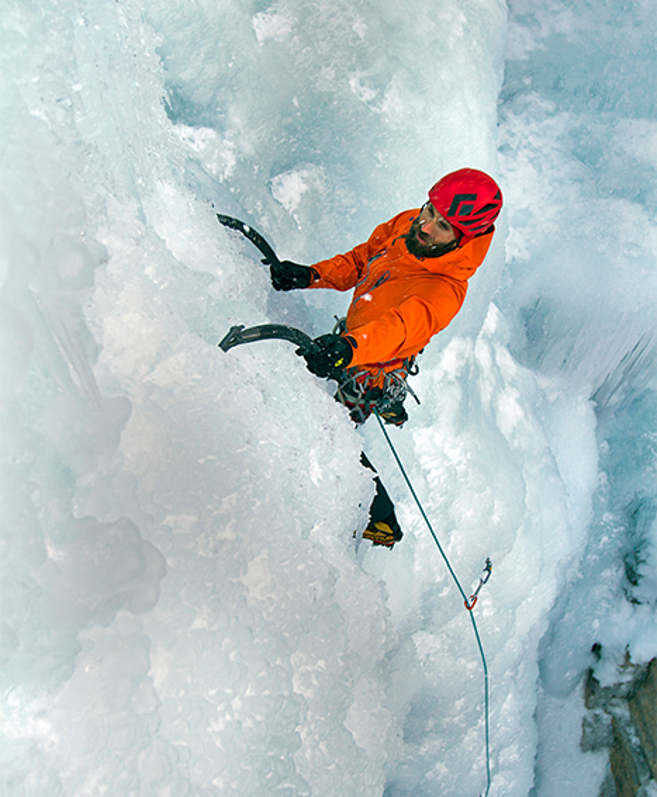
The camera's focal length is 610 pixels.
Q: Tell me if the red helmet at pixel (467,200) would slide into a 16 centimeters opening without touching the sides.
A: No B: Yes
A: A: No
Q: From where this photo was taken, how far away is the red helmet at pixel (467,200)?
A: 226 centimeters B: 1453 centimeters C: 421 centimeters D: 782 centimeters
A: A: 226 centimeters
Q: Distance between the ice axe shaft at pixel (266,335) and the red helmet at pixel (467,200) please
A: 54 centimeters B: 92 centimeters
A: B: 92 centimeters
